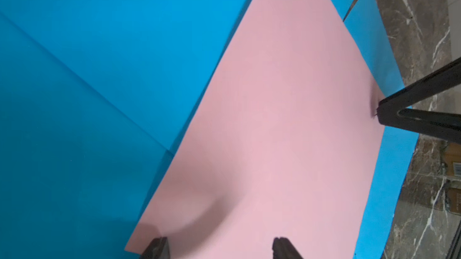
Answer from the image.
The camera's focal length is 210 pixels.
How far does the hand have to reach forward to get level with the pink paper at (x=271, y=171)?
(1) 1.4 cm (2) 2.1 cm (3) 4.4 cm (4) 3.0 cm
(3)
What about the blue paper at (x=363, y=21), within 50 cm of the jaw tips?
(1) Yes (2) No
(1)
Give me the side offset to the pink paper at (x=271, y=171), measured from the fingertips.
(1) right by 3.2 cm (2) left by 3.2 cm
(1)
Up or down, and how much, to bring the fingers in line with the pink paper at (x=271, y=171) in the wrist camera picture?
up by 0.7 cm
